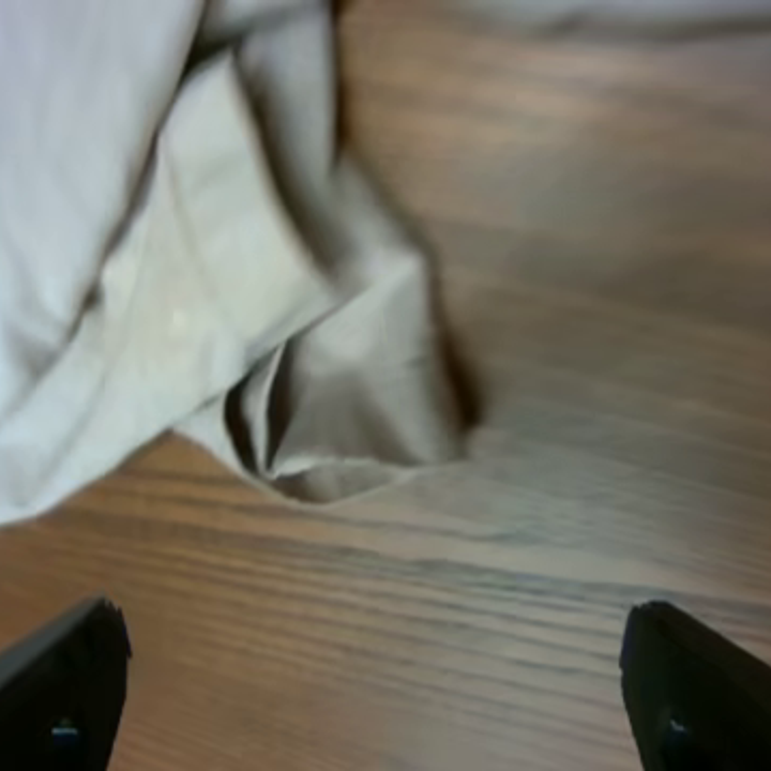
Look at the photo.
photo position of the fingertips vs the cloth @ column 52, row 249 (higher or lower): lower
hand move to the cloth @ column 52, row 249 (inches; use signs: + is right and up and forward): [-4, +1, +6]
